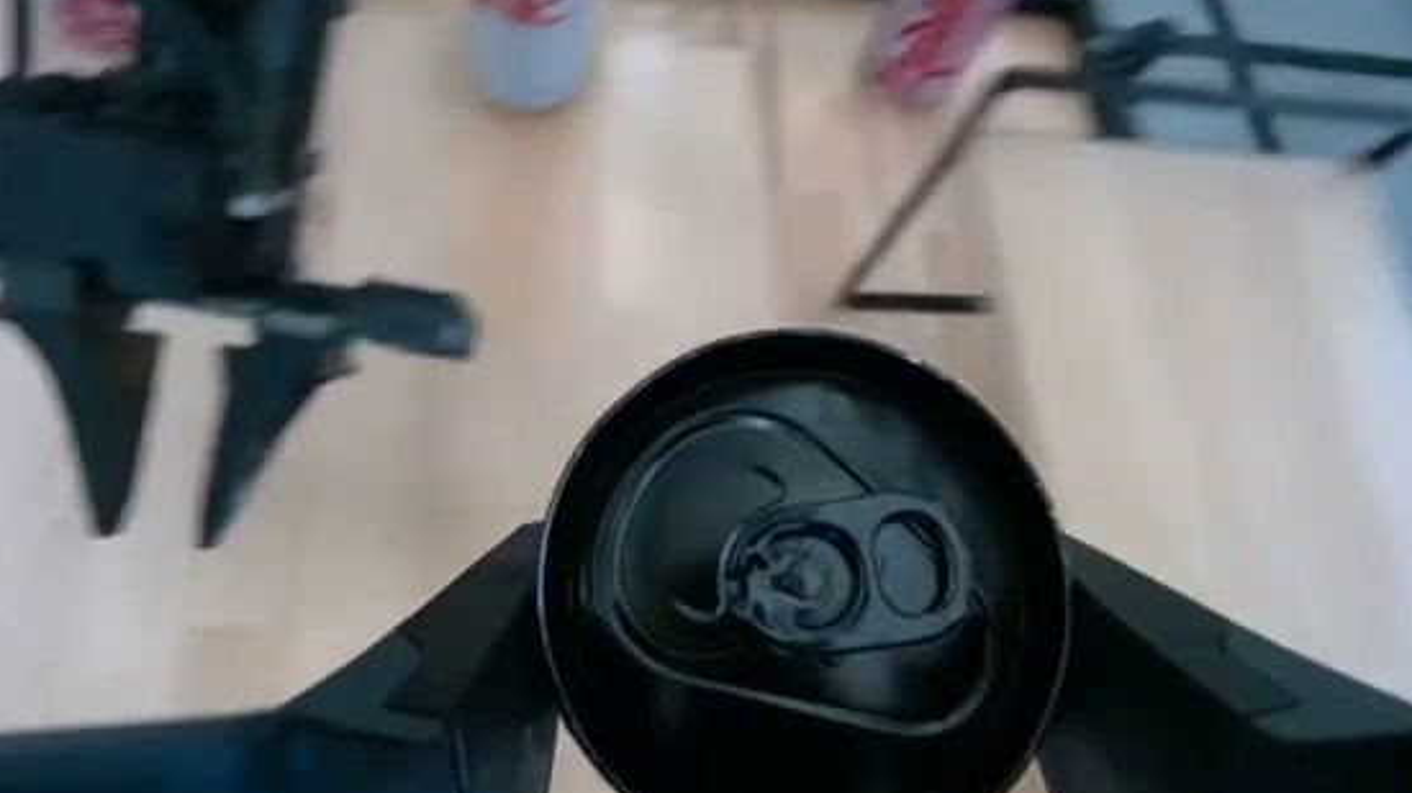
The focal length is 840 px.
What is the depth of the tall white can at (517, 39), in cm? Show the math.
Actual size ~ 6.1 cm
Edges: (471, 39), (589, 39)
Apparent size = 589 - 471 = 118 px
Depth = focal length * actual size / apparent size = 840 * 6.1 / 118 = 43.4 cm
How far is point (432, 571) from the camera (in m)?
0.38
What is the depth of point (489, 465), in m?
0.40
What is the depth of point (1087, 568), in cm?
9.1
